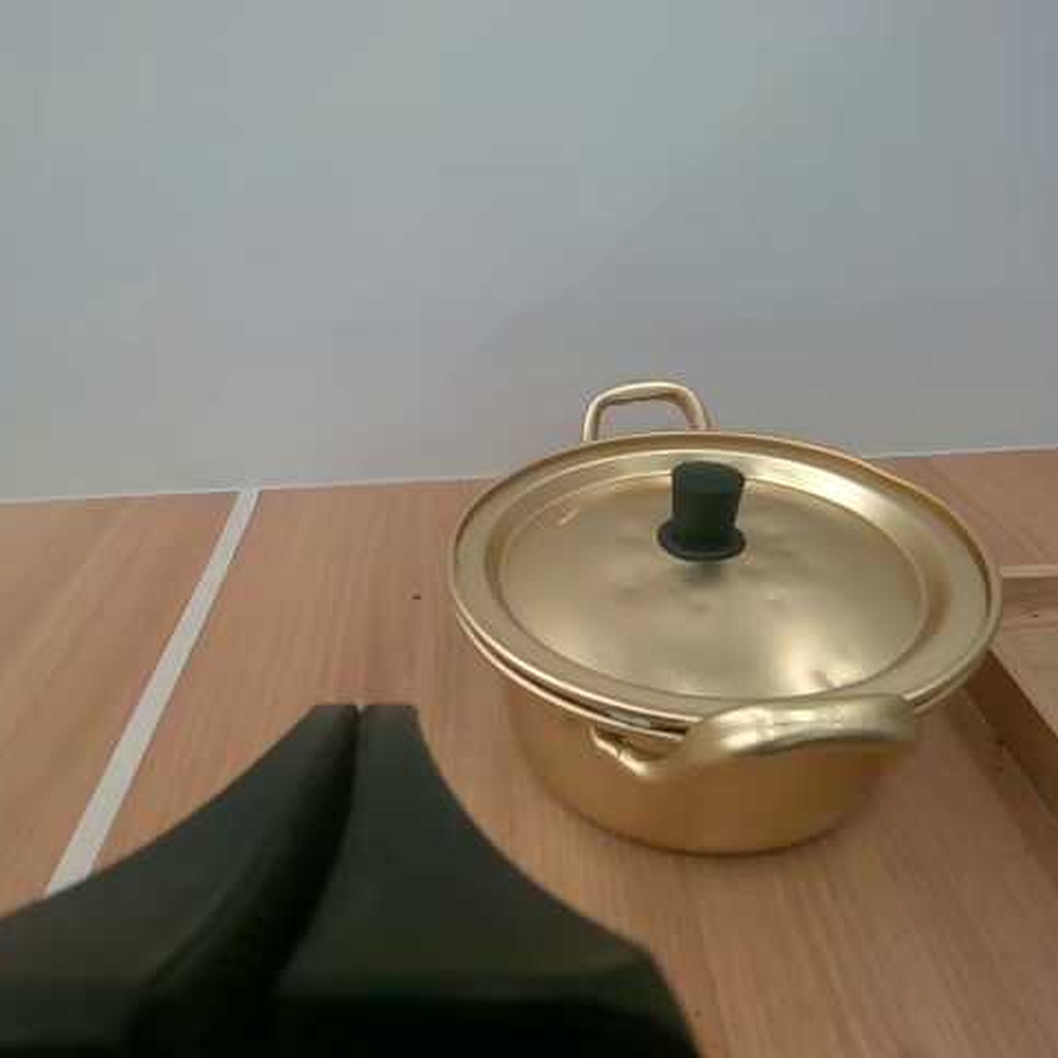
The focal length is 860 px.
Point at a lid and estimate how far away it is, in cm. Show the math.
Location: (686, 574)
Endpoints: (493, 489), (960, 680)
Size in pixels = √((960 − 493)² + (680 − 489)²) = 505 px
Actual size ≈ 16.9 cm
Distance = focal length × actual size ÷ size in pixels = 860 × 16.9 ÷ 505 = 28.8 cm
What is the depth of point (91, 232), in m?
0.432
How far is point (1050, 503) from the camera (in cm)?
42.9
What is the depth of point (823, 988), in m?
0.227
